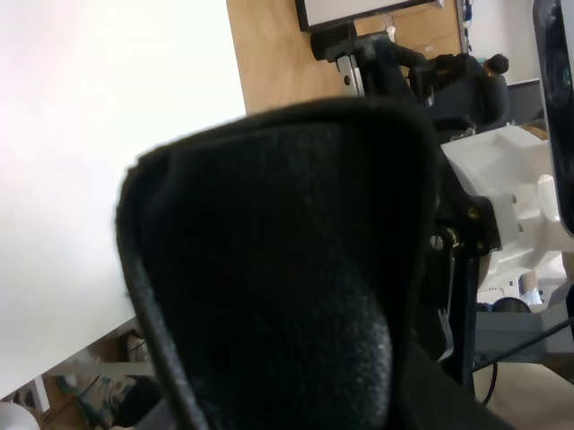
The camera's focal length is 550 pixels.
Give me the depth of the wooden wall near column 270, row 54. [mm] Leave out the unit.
2753

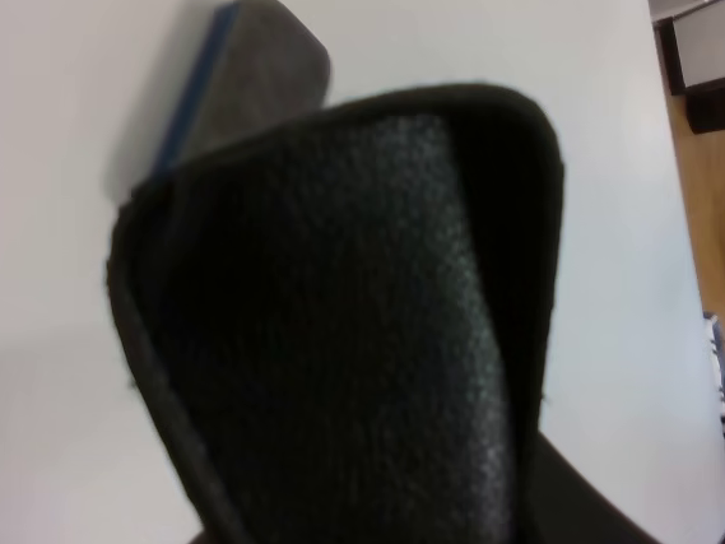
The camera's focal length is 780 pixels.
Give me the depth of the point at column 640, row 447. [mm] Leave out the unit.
634

